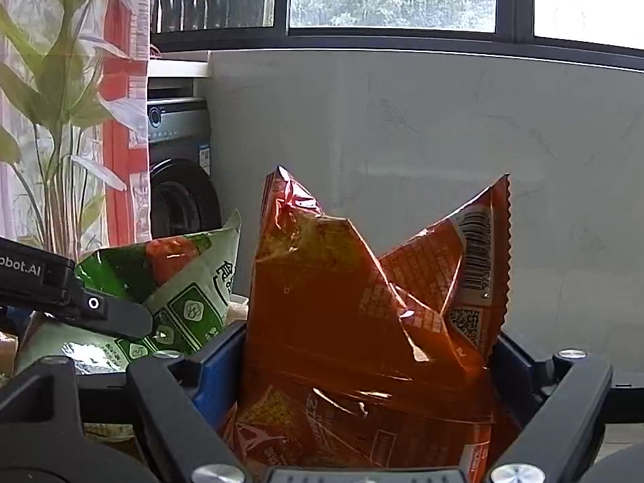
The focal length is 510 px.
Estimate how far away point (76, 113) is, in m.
0.69
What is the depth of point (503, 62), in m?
1.33
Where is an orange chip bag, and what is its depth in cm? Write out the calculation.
Pixel: (364, 353)
Edge pixels: (248, 315), (499, 330)
Apparent size = √((499 − 248)² + (330 − 315)²) = 251 px
Actual size ≈ 5.7 cm
Distance from the camera = focal length × actual size ÷ apparent size = 510 × 5.7 ÷ 251 = 11.6 cm
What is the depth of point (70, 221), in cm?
70.5
